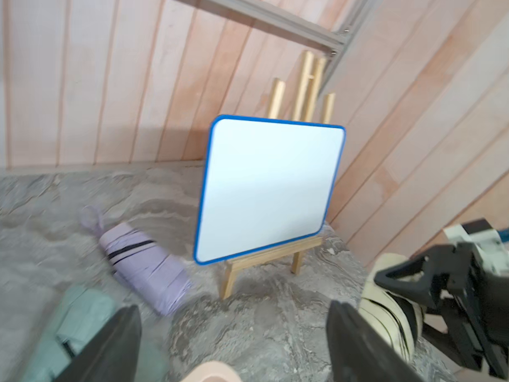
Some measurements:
**Question:** Give the two-axis move, ignoring depth, that centers the gripper on the pale green umbrella at x=76, y=316. Answer in millimeters. Roughly is fine. Spell it out.
**Answer:** left one hundred ninety-one millimetres, down two hundred twenty-six millimetres

**Question:** How much more forward travel do the fingers need to be level with the pale green umbrella at x=76, y=316? Answer in millimeters. Roughly is fine. Spell it out.
**Answer:** one hundred fifty-eight millimetres

